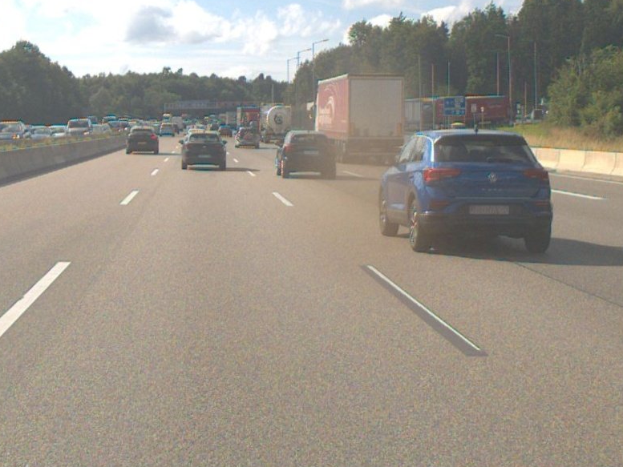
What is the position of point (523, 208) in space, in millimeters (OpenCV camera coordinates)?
(2470, -287, 15330)

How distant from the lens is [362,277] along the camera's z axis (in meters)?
14.0

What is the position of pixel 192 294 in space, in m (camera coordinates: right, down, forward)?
(-1.12, 0.55, 12.25)

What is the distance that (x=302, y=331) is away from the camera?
10.1m

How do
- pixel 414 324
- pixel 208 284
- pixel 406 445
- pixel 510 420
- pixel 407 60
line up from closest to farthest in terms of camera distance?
pixel 406 445, pixel 510 420, pixel 414 324, pixel 208 284, pixel 407 60

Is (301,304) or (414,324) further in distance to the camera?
(301,304)

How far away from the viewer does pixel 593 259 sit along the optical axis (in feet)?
53.5

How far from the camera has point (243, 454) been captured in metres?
6.35

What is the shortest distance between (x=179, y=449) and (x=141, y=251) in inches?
408

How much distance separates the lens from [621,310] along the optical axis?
37.3 ft

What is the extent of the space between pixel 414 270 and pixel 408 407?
7.33m

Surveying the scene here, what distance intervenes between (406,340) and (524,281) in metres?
4.37

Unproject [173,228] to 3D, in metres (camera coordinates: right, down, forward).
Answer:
(-2.17, -0.07, 20.31)

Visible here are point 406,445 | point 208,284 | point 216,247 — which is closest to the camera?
point 406,445

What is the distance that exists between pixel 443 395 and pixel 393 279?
6022 millimetres

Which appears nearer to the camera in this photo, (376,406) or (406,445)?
(406,445)

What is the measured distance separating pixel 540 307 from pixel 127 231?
929cm

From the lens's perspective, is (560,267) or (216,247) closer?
(560,267)

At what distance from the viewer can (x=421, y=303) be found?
1203 cm

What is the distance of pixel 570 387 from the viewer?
812cm

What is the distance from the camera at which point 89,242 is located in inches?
697

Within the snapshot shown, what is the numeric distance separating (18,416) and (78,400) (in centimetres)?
50

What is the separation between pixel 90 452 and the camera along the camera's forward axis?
6.23 meters
